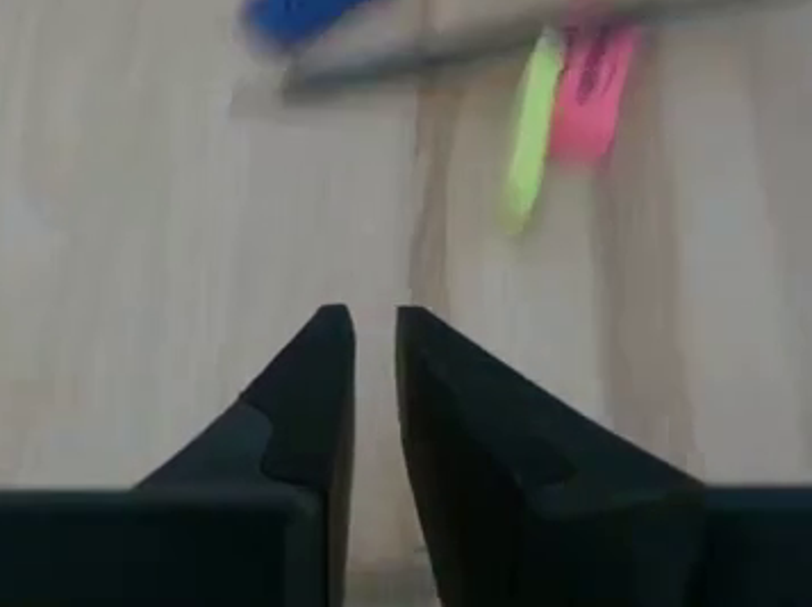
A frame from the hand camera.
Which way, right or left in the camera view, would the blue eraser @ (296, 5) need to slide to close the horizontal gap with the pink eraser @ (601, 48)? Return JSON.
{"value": "right"}
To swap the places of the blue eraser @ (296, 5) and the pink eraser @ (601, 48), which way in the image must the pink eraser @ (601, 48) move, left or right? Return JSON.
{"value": "left"}
